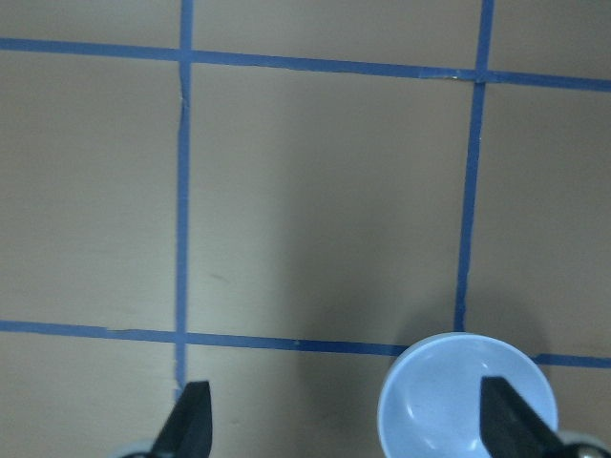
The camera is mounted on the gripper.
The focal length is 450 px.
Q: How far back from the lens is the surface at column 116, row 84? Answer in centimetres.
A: Approximately 36.6 cm.
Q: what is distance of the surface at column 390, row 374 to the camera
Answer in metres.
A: I'd estimate 0.362 m.
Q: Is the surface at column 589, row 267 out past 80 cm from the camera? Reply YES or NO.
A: NO.
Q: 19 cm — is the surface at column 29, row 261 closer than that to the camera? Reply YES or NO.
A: NO.
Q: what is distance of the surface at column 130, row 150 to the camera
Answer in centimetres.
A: Its depth is about 37.3 cm.
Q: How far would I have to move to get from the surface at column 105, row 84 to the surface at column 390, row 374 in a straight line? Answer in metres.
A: approx 0.333 m
